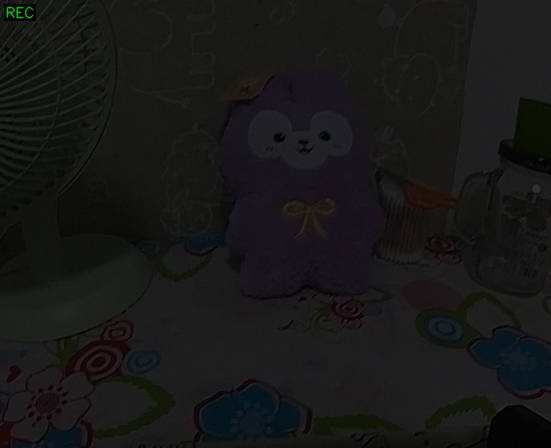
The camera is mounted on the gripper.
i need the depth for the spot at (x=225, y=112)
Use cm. 50.2 centimeters
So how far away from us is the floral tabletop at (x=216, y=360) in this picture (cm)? 34.5 centimeters
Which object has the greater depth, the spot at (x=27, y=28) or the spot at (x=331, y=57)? the spot at (x=331, y=57)
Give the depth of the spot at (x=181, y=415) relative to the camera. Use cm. 29.3 centimeters
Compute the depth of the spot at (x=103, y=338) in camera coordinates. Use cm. 37.1 centimeters
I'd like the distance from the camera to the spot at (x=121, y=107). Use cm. 49.0 centimeters
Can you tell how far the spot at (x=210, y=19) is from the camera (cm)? 46.3 centimeters
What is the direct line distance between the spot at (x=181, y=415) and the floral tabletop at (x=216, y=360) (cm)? 6.0 centimeters
